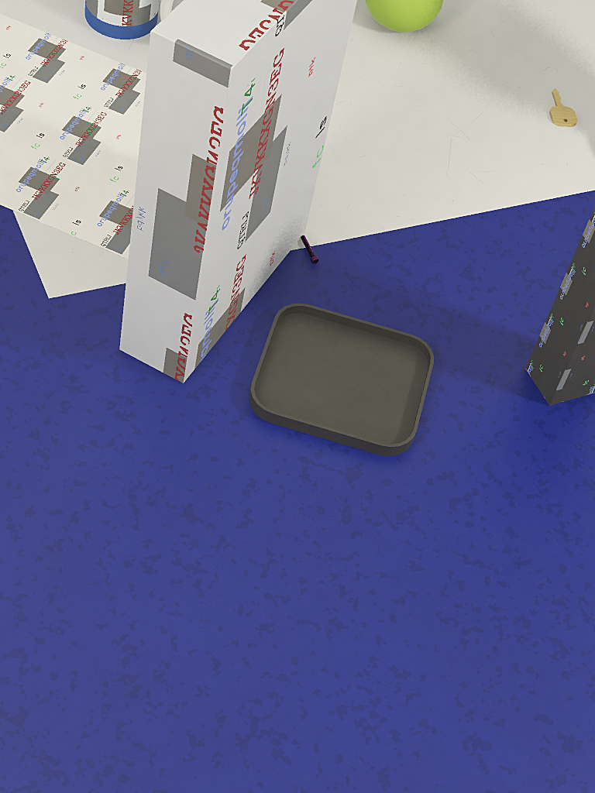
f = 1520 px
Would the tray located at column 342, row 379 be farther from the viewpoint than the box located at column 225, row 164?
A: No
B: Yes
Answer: B
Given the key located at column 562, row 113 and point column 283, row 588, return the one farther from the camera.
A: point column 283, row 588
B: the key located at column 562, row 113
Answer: B
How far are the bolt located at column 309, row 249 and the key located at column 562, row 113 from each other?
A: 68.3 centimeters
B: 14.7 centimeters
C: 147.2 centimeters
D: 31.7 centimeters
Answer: D
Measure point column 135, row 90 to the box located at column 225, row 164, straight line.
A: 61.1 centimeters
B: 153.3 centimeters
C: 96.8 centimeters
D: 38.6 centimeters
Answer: D
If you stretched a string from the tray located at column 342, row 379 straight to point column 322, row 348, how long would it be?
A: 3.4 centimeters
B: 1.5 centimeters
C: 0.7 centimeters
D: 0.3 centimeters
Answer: A
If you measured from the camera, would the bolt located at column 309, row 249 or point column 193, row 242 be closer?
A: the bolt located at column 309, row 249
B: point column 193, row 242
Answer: B
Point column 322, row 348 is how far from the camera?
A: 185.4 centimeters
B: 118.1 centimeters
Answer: B
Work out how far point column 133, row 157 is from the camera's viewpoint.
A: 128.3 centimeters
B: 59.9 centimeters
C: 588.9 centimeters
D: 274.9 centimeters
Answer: A
